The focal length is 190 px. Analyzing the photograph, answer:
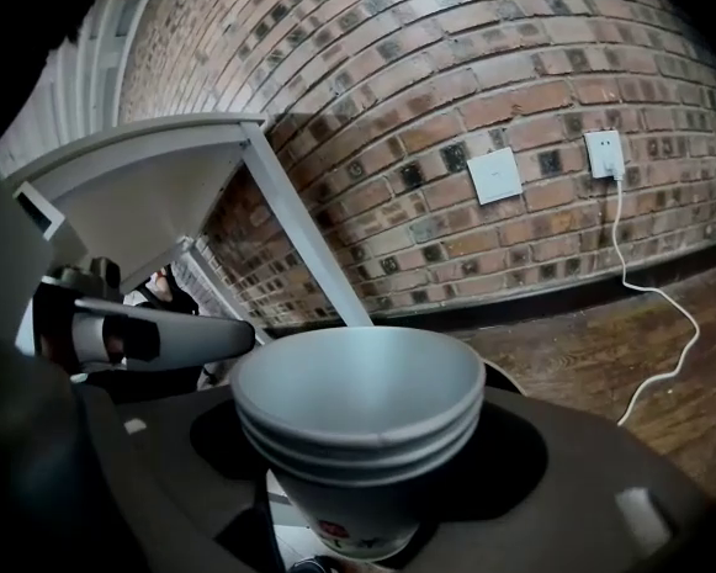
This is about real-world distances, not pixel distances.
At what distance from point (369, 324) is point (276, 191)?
402mm

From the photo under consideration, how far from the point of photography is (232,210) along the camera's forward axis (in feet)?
1.829

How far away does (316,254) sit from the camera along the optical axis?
0.406 meters

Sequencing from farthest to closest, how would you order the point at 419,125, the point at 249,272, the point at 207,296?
the point at 207,296 → the point at 249,272 → the point at 419,125

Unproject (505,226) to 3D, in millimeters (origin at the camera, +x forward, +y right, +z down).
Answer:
(289, 281, -117)

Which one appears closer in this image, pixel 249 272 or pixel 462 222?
pixel 462 222

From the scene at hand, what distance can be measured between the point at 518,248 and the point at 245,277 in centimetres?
95.3

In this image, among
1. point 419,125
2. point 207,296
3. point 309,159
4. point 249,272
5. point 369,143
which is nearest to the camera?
point 419,125

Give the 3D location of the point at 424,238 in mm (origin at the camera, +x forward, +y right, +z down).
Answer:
(376, 141, -103)

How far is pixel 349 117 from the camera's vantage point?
28.7cm

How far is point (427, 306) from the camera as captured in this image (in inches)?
18.70

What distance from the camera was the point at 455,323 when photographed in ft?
1.488

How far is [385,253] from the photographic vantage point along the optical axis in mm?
436

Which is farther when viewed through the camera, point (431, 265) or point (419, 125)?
point (431, 265)

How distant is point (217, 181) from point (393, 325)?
644 millimetres

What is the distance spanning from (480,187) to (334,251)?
0.367 m

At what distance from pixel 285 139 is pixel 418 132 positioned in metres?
0.298

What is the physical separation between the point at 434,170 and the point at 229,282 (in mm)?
1019

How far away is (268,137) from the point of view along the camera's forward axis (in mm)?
364

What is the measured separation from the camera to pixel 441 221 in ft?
1.119

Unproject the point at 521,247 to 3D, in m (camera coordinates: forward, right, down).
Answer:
(0.294, 0.326, -0.080)

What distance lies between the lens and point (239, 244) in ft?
2.129

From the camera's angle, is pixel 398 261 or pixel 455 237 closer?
pixel 455 237
